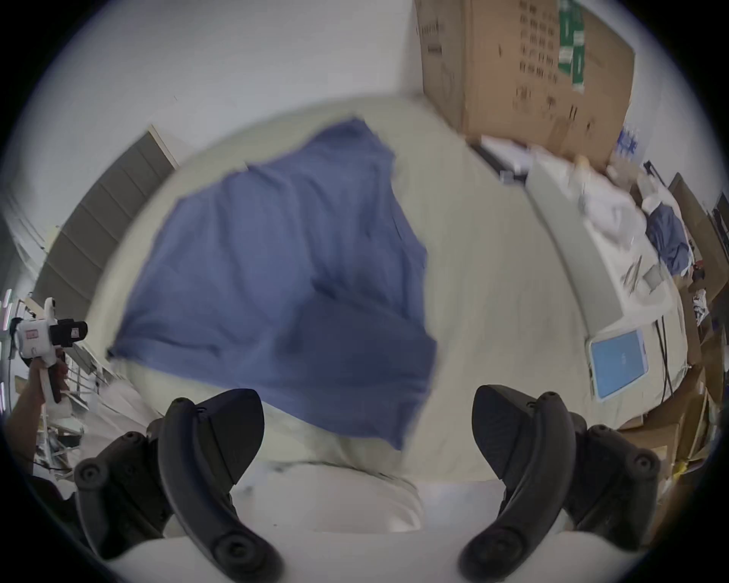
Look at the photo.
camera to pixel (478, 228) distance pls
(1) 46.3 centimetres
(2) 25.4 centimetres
2
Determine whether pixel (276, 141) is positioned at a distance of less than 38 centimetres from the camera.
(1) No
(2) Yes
1
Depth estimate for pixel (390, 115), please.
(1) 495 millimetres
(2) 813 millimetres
1
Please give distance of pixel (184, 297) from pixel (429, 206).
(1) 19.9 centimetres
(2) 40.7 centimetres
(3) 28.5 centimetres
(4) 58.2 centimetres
2
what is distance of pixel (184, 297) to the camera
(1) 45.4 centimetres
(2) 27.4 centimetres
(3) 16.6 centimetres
2
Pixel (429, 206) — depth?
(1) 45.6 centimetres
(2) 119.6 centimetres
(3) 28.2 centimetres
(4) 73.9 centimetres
3
